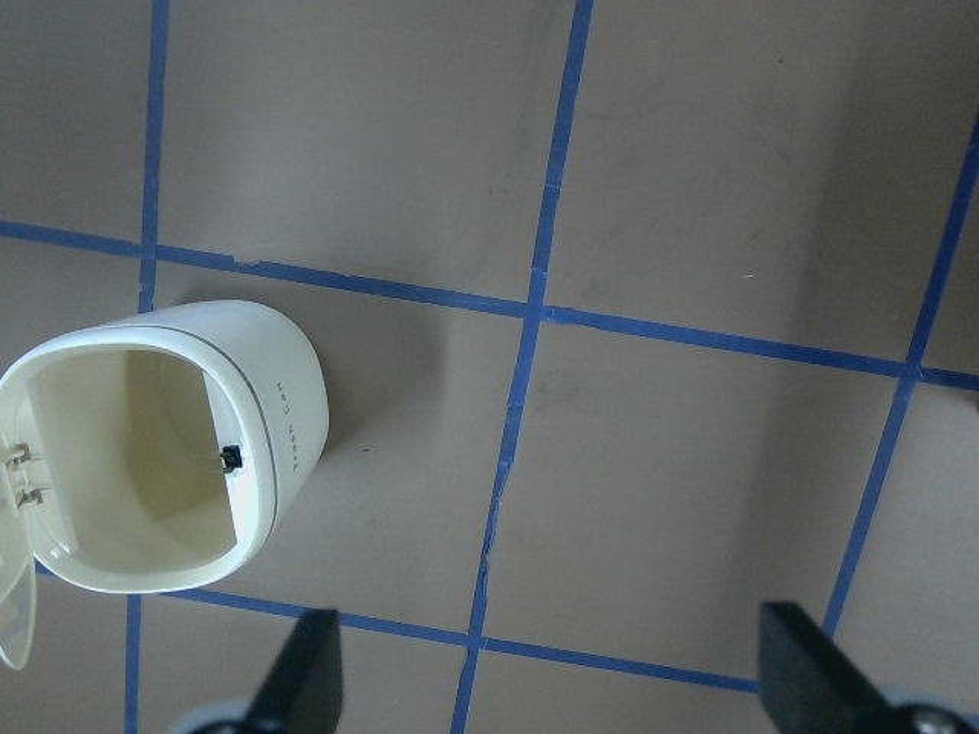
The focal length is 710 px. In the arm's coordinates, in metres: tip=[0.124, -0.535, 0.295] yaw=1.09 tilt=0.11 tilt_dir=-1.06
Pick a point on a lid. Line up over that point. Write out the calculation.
Lid: pixel (19, 592)
Where the gripper would land: (539, 375)
Offset right in the image: about -0.236 m
Offset up in the image: about -0.068 m
Image right, in the arm's axes = (cos(yaw), sin(yaw)) = (cos(1.09), sin(1.09)) = (0.462, 0.887)
Image up, in the arm's axes = (-sin(yaw), cos(yaw)) = (-0.887, 0.462)
Move = offset right * image right + offset up * image up = -0.236 * (0.462, 0.887) + (-0.068) * (-0.887, 0.462) = (-0.049, -0.241) m
New position = tip + move = (0.124, -0.535) + (-0.049, -0.241) = (0.075, -0.776) m
Distance to move = sqrt((-0.049)^2 + (-0.241)^2) = 0.246 m
Lined up to begin with (within 0.02 m)? 0.246 >= 0.02, so no
